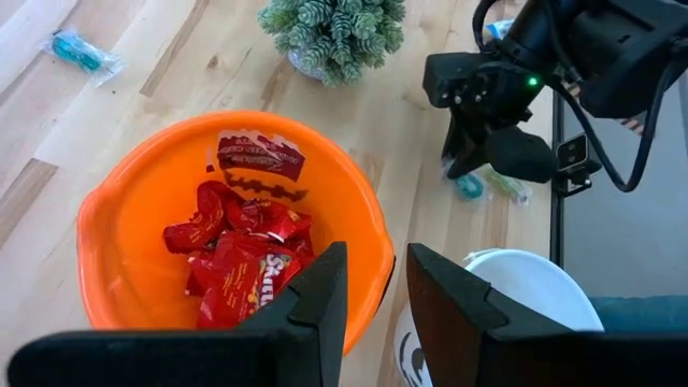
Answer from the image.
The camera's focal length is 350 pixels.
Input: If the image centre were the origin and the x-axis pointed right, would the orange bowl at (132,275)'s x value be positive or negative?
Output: negative
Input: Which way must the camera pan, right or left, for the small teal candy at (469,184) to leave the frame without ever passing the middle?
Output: left
